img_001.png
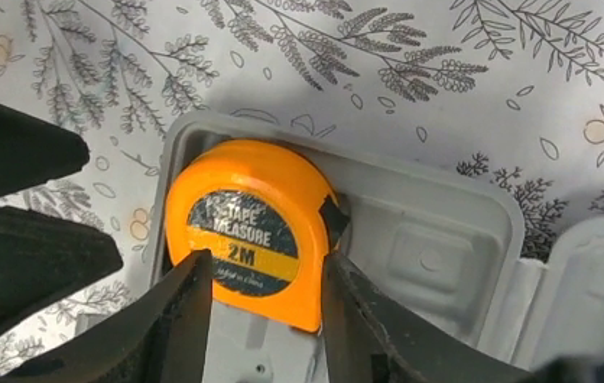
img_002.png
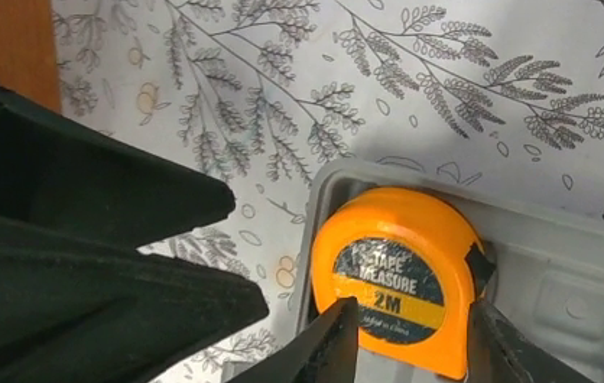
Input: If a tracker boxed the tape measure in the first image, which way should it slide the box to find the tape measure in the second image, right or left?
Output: right
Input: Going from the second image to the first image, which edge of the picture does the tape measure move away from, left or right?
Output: right
